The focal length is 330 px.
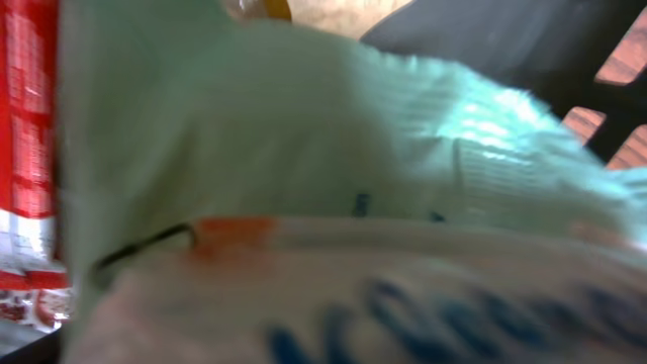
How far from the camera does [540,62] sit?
12.5cm

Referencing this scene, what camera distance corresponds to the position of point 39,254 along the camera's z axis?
4.39 inches

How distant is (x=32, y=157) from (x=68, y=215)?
0.076 feet

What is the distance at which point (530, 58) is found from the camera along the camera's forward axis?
0.124 metres

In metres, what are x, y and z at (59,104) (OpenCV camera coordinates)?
(-0.082, -0.024, 0.100)

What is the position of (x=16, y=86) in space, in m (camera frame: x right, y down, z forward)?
(-0.087, -0.027, 0.092)

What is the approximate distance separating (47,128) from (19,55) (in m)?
0.021

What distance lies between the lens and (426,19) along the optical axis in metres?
0.121

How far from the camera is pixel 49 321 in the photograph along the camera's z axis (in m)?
0.133

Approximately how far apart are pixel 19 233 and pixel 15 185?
0.057 feet

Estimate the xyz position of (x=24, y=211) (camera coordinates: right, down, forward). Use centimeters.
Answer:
(-9.6, 0.9, 10.4)

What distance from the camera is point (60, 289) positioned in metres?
0.123

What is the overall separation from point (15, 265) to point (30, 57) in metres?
0.072

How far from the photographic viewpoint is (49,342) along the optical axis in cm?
6.0

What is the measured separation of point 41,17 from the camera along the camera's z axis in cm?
8.9

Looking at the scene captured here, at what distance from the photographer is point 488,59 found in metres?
0.125

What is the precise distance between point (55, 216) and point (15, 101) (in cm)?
3.9
